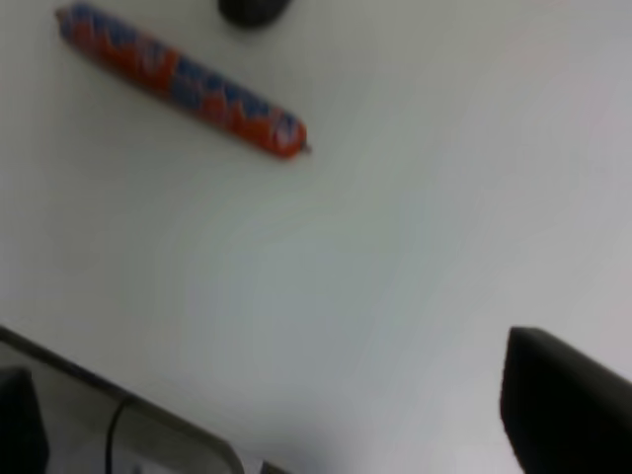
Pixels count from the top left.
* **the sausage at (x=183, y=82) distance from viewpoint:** 13.9 in.
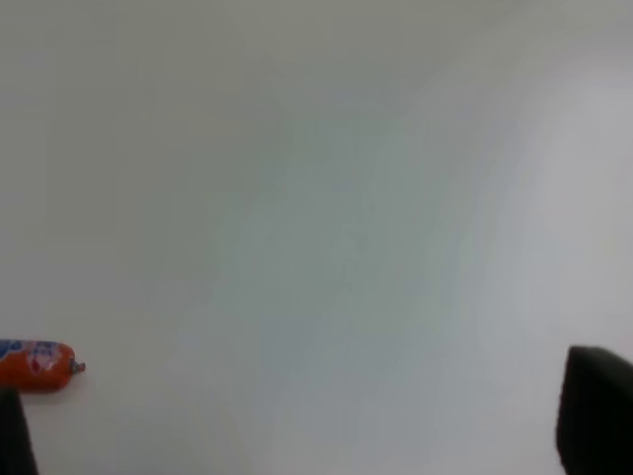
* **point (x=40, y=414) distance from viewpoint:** 15.0 in.
